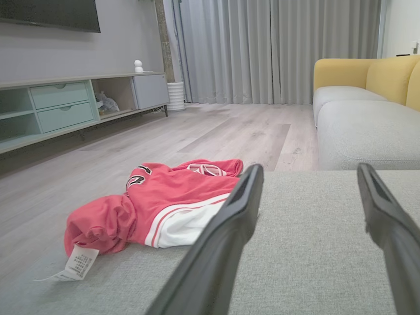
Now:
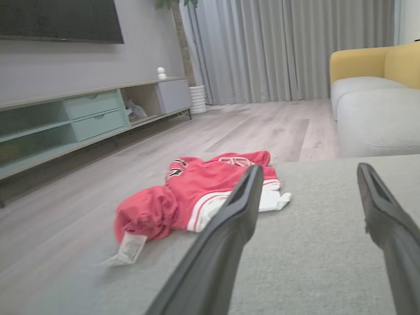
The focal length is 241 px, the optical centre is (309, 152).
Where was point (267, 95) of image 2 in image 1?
[249, 96]
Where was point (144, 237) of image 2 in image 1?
[95, 250]
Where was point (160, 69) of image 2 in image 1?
[138, 62]
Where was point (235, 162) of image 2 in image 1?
[205, 170]
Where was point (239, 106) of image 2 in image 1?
[219, 106]
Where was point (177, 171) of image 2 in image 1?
[139, 178]
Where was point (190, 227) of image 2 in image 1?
[147, 241]
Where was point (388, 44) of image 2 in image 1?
[371, 57]
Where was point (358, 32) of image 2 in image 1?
[343, 42]
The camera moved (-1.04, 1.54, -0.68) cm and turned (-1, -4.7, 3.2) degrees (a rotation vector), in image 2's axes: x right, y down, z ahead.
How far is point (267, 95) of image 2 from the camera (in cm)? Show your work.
In image 1: (249, 96)
Lens distortion: small
With the camera's turn undone = (249, 96) rotated by (1, 4.7, -3.2) degrees = (266, 95)
Shift in x = 266 - 267 = -1 px, too small to triangulate
Estimated depth ≈ 375.8 cm
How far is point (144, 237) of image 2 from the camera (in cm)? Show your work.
In image 1: (95, 250)
Lens distortion: too large to triangulate
Estimated depth ≈ 28.8 cm
